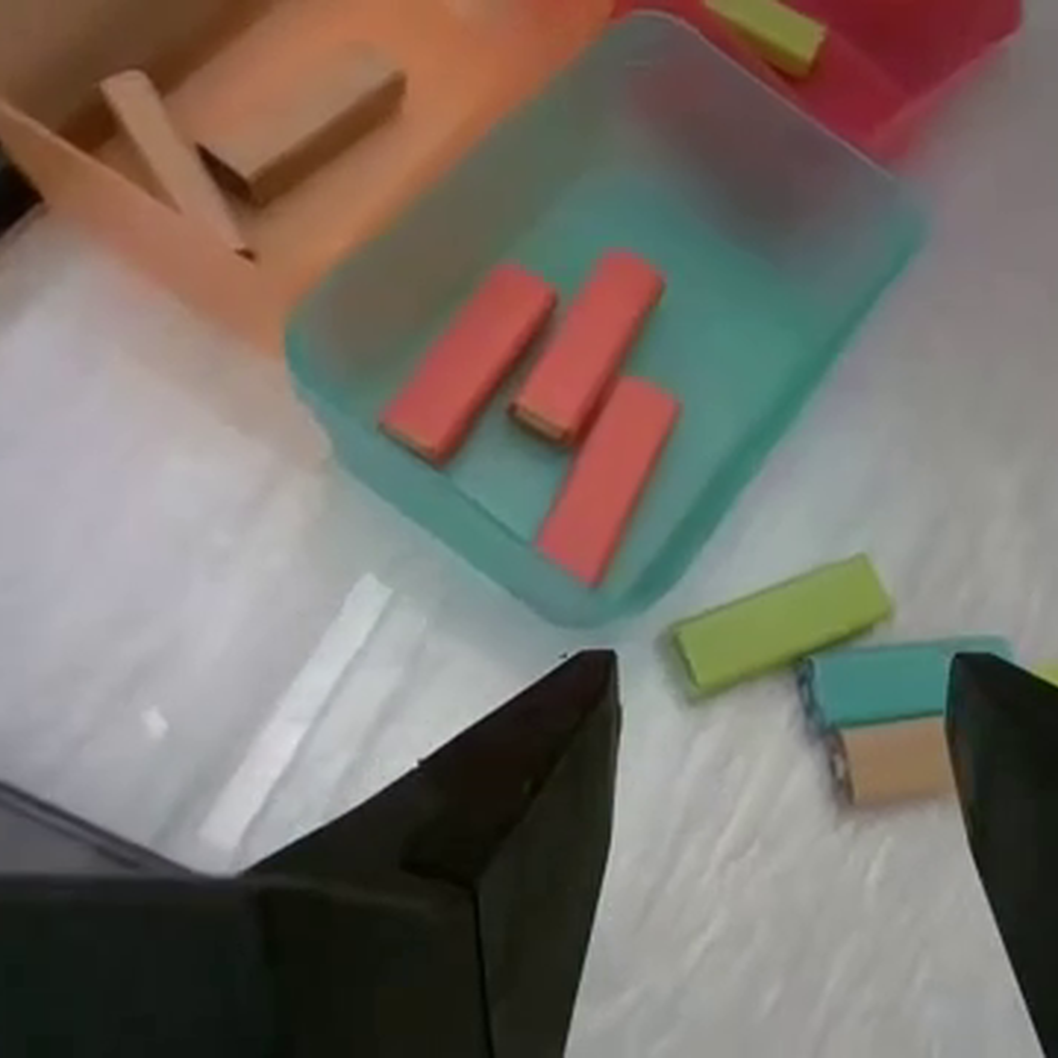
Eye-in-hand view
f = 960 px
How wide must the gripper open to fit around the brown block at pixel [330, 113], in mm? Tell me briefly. The brown block at pixel [330, 113]: about 25 millimetres.
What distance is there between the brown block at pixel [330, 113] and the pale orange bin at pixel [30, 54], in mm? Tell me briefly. Close to 90 millimetres.
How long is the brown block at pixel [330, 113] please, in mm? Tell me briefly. Roughly 77 millimetres at its longest.
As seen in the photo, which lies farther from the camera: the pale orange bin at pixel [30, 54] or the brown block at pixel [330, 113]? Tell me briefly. Probably the brown block.
